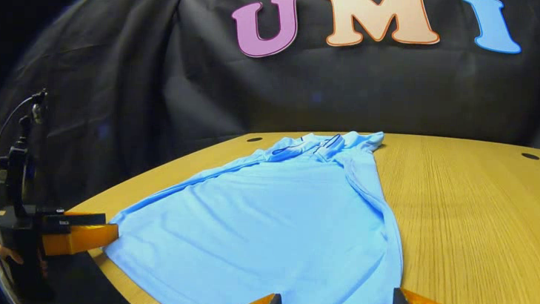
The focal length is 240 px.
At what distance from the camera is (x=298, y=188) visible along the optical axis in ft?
1.08

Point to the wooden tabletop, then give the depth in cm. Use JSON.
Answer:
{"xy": [510, 235], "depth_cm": 12.6}

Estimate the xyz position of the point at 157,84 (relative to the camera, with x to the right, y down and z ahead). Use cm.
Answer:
(-54.0, -37.1, 96.6)

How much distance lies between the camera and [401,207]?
0.759ft

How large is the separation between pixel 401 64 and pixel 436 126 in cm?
24.7

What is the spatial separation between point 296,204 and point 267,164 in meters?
0.19

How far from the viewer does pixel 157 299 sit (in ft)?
0.50

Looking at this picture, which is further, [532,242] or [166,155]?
[166,155]

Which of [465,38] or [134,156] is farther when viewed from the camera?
[134,156]

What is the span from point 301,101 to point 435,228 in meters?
0.69

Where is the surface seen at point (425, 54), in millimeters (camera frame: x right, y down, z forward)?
(425, -366, 543)

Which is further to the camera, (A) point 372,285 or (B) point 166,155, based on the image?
(B) point 166,155

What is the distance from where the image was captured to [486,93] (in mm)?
460

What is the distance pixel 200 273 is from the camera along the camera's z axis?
18.3cm

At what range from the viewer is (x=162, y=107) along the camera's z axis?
3.333 feet

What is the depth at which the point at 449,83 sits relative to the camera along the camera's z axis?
20.70 inches

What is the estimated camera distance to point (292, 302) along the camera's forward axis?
0.13 metres

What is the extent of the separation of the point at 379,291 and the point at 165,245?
23.1 centimetres
